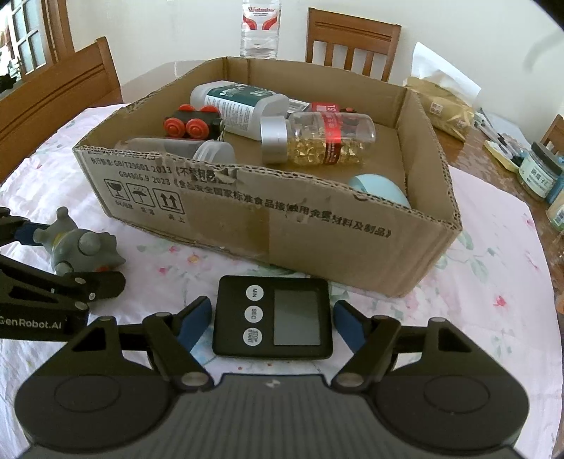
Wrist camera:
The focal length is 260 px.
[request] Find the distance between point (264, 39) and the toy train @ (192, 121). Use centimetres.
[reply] 27.2cm
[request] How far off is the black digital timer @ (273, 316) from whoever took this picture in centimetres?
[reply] 14.5cm
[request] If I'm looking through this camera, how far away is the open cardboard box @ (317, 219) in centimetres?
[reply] 12.7cm
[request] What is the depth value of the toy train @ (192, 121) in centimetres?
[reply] 17.7cm
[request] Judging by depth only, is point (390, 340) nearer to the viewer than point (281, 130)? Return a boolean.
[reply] true
